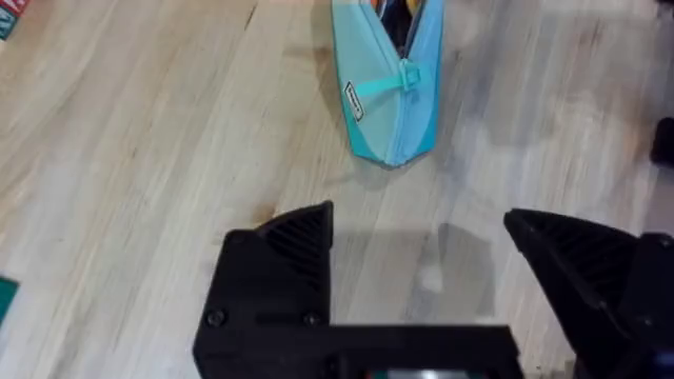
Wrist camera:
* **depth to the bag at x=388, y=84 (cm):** 28.0
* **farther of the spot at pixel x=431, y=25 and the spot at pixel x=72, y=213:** spot at pixel x=72, y=213
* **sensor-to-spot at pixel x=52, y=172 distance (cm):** 36.9
